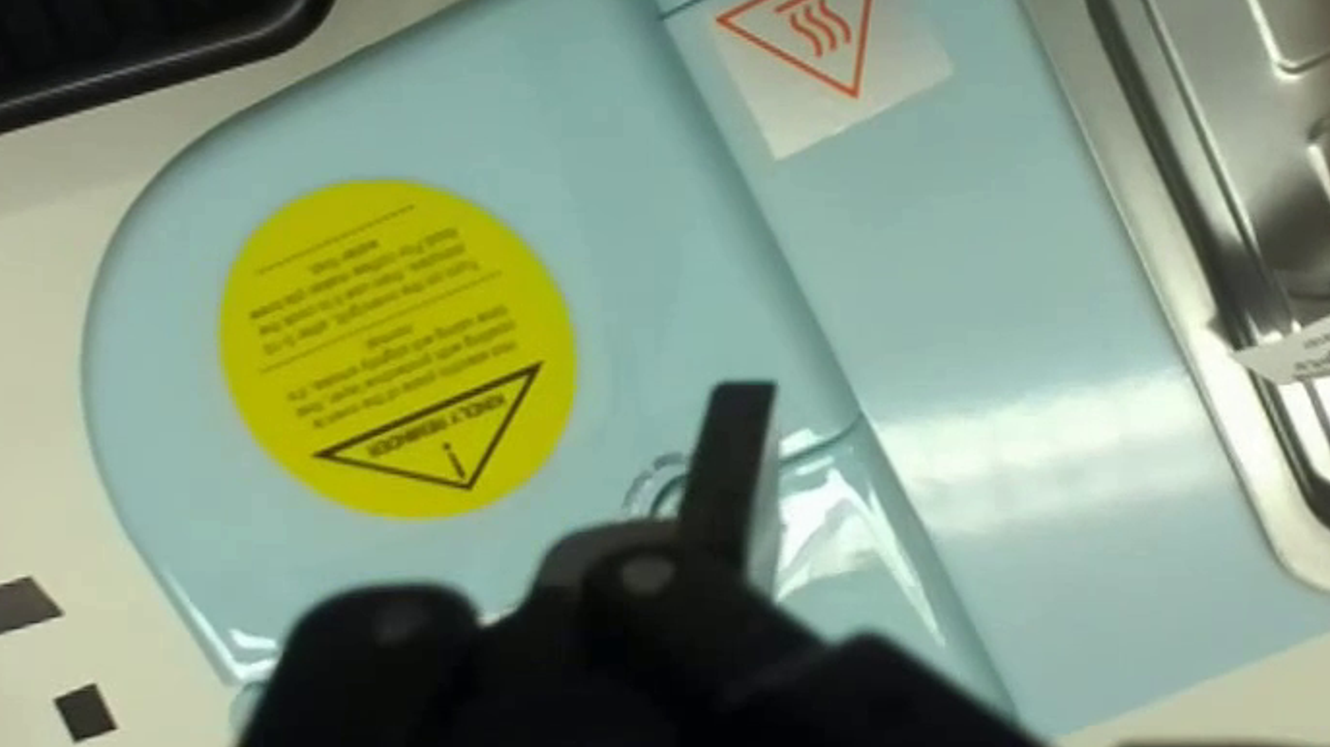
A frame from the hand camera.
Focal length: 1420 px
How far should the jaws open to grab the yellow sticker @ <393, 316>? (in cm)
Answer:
6.4 cm.
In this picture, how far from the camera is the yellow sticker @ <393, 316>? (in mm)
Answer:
254 mm.
